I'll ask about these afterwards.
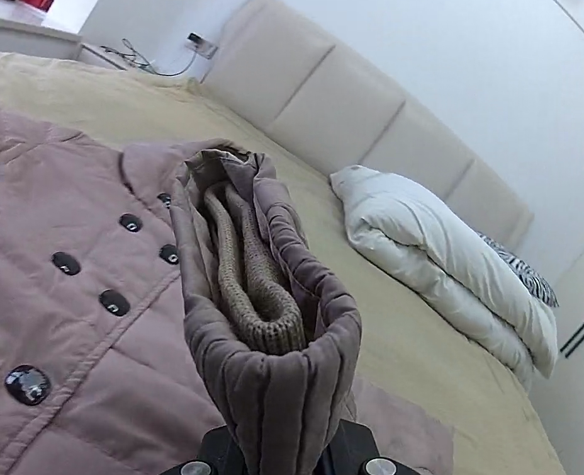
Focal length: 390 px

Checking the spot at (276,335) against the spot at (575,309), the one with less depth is the spot at (276,335).
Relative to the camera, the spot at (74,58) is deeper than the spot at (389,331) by 38.1 in.
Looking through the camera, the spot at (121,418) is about 7.1 in away.
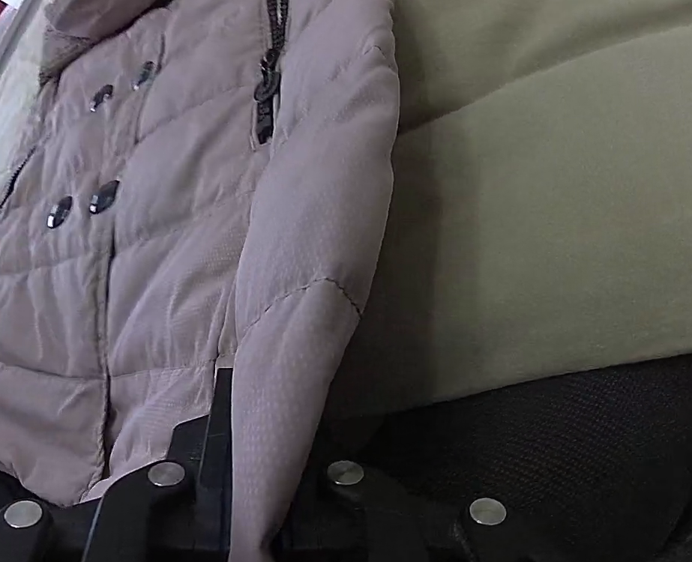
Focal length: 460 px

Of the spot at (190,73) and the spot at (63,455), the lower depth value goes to the spot at (63,455).
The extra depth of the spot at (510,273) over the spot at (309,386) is 2.2 in.
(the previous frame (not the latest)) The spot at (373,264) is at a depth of 41.0 in.
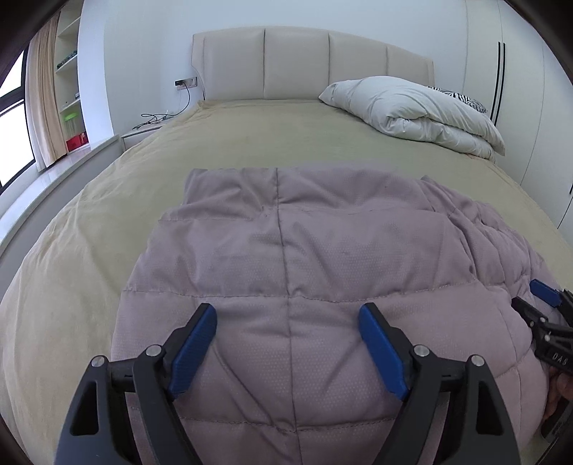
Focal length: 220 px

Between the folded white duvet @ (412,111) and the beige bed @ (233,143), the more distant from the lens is the folded white duvet.
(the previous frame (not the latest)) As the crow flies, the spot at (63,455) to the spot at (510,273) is 9.4 in.
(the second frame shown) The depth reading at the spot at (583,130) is 6.1 in.
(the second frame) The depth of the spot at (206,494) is 3.0 in.
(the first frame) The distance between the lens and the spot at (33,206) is 10.8 in.
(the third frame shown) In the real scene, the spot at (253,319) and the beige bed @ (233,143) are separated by 20.5 in, point to point.
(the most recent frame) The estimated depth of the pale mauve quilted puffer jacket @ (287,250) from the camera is 5.6 in.
